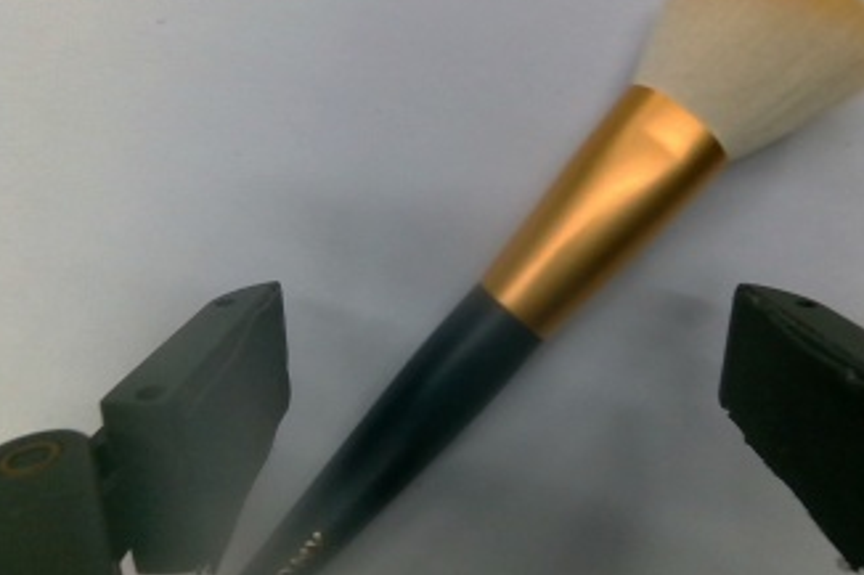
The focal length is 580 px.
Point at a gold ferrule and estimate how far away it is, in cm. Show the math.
Location: (650, 157)
Edge pixels: (501, 302), (688, 115)
Size in the image = sqrt((688 - 501)^2 + (302 - 115)^2) = 264 px
Actual size: about 4.5 cm
Depth = focal length * actual size / size in the image = 580 * 4.5 / 264 = 9.9 cm
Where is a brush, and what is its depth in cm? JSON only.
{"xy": [767, 43], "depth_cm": 9.3}
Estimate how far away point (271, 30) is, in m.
0.117
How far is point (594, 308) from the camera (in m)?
0.117
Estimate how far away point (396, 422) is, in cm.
10.7
